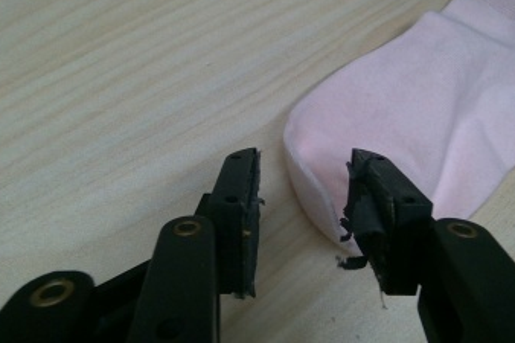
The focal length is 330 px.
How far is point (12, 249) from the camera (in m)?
0.106
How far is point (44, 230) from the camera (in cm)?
10.9
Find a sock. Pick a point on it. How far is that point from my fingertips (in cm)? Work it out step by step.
Where the fingertips would meet: pixel (304, 182), depth ~ 11.4 cm
Sock: pixel (441, 121), depth ~ 13.5 cm
Ahead = object depth - fingertip depth = 13.5 - 11.4 = 2.1 cm
Right of the fingertips ~ 5.8 cm
Down from the fingertips ~ -2.4 cm
Total distance = sqrt(ahead**2 + right**2 + down**2) = sqrt(2.1**2 + 5.8**2 + (-2.4)**2) = 6.6 cm
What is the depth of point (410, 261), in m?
0.074
